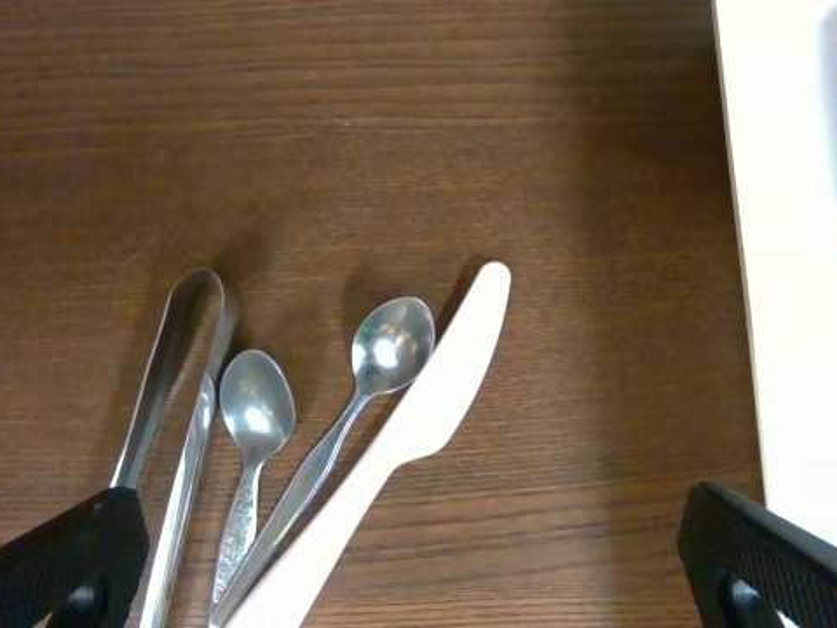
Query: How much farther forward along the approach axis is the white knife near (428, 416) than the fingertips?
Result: 100 millimetres
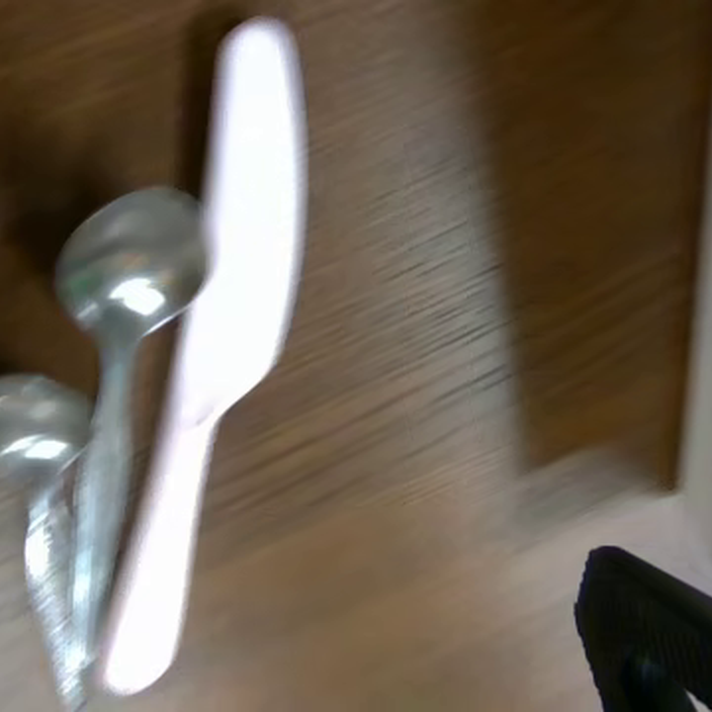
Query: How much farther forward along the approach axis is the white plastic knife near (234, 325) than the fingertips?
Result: 59 millimetres
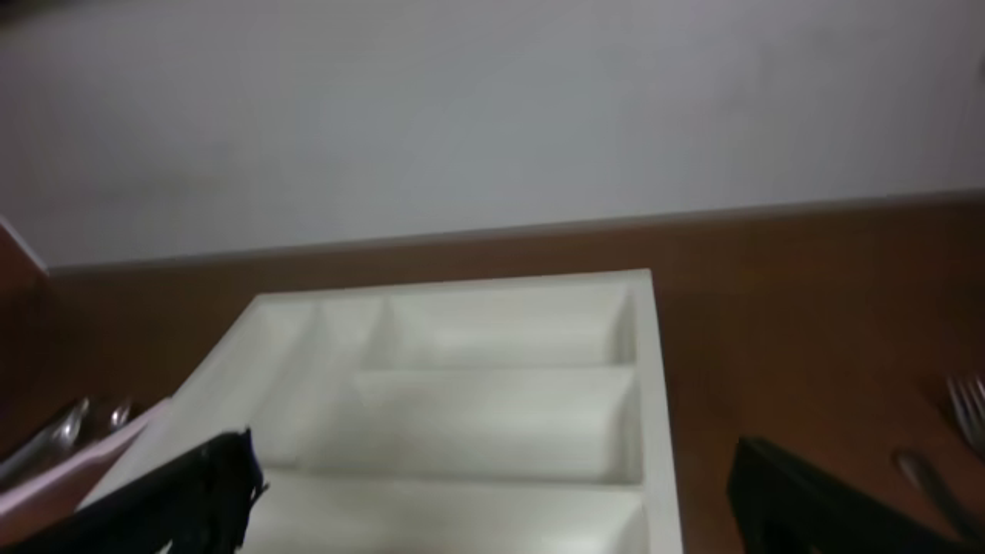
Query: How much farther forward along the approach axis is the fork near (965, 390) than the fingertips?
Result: 218 millimetres
